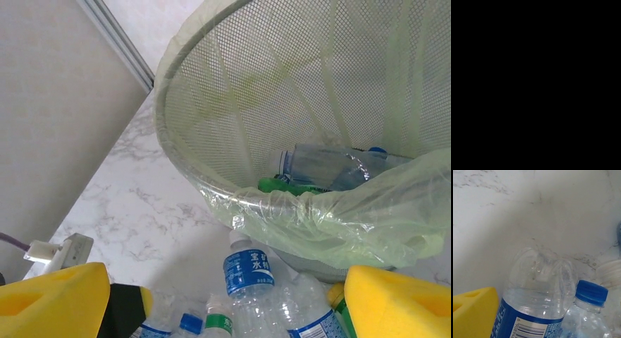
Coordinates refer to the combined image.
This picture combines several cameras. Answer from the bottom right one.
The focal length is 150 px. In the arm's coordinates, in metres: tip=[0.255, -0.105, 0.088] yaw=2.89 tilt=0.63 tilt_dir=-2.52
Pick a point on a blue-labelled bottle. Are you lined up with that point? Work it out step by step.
Blue-labelled bottle: pixel (535, 303)
Spot straight below the gripper: (530, 272)
Error right in the picture ~ -0.006 m, ignoring height (the point only appears right of the landing spot because of the viewpoint)
Error up in the picture ~ -0.017 m
Picture right, in the arm's axes = (cos(yaw), sin(yaw)) = (cos(2.89), sin(2.89)) = (-0.969, 0.249)
Picture up, in the arm's axes = (-sin(yaw), cos(yaw)) = (-0.249, -0.969)
Move = error right * picture right + error up * picture up = -0.006 * (-0.969, 0.249) + (-0.017) * (-0.249, -0.969) = (0.010, 0.015) m
Goal = tip + move = (0.255, -0.105) + (0.010, 0.015) = (0.265, -0.090) m
Distance to move = sqrt(0.010**2 + 0.015**2) = 0.018 m
Lined up (within 0.02 m)? 0.018 < 0.02, so yes
